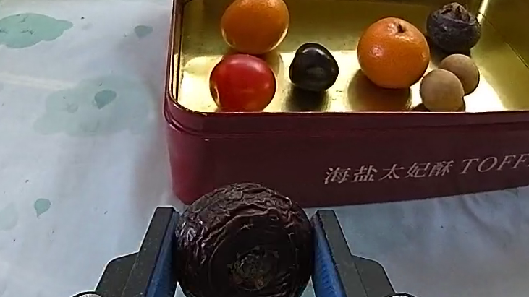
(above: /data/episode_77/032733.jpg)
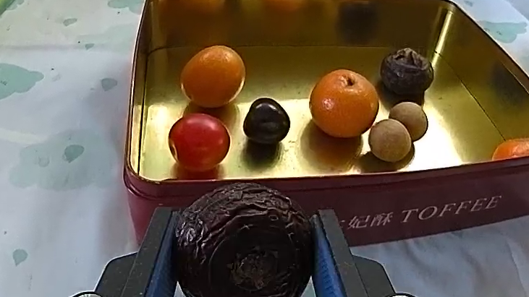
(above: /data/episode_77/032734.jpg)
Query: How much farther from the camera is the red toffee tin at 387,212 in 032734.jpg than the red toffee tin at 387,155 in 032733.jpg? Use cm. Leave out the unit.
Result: 2.4
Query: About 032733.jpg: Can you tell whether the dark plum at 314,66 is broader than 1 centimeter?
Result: yes
